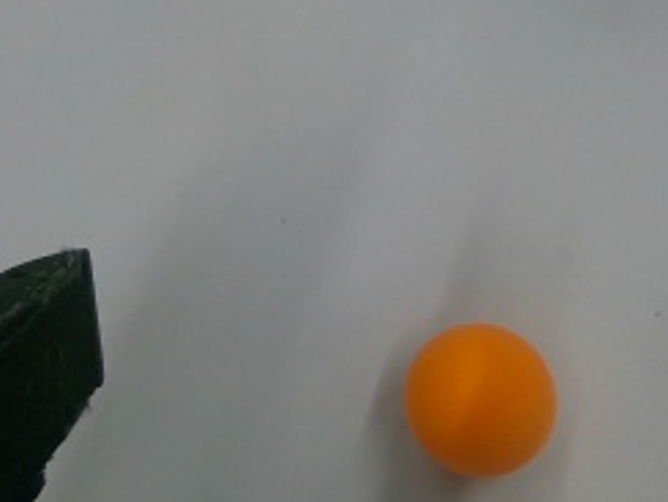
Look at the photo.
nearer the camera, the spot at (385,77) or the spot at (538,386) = The spot at (538,386).
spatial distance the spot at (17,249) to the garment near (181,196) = Not in the image.
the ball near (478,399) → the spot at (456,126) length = 110mm.
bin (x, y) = Bin not found.
